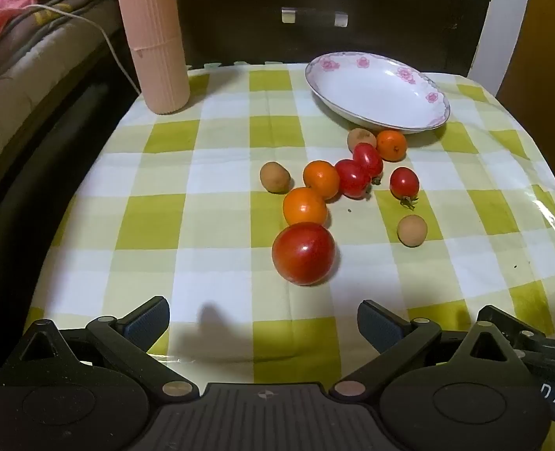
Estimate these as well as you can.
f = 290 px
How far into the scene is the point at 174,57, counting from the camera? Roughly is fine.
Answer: The camera is separated from the point at 174,57 by 11in.
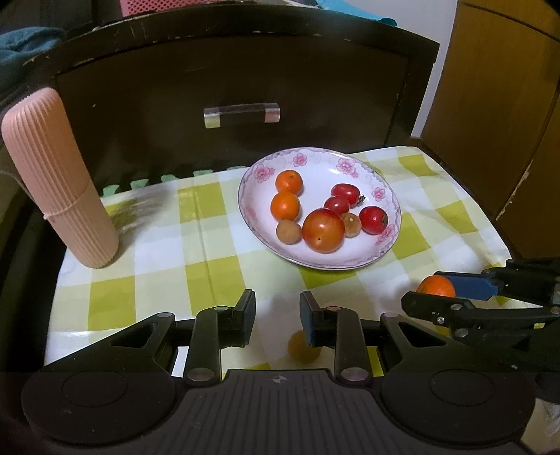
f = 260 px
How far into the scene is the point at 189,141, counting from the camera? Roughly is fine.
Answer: The camera is separated from the point at 189,141 by 12in.
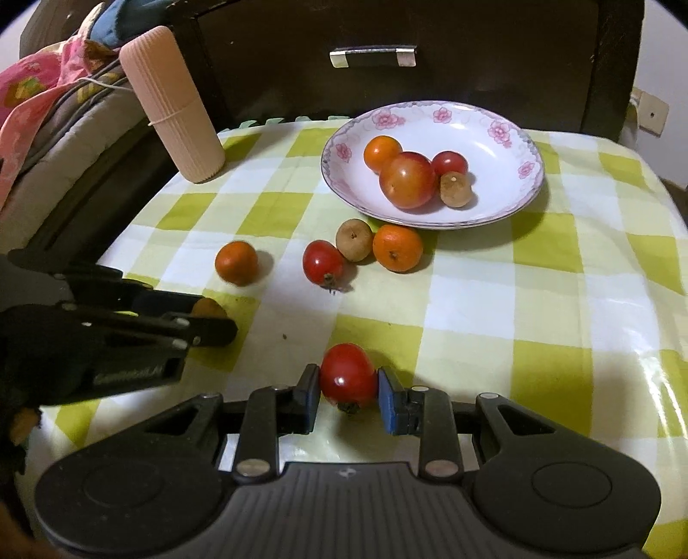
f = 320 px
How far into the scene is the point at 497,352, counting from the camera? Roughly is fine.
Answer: The camera is separated from the point at 497,352 by 7in.
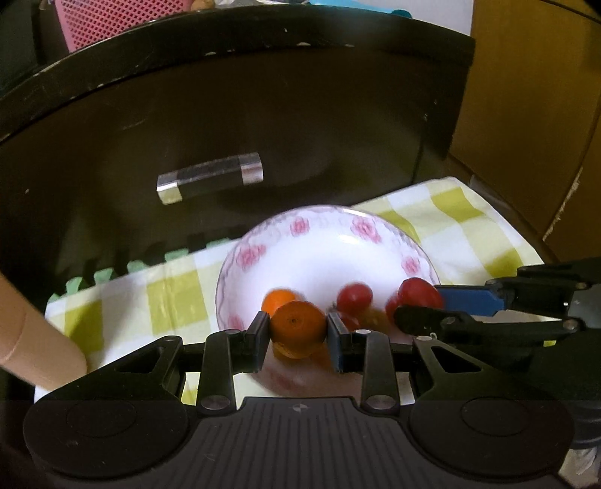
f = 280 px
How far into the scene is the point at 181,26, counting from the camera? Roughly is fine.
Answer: The camera is separated from the point at 181,26 by 5in.
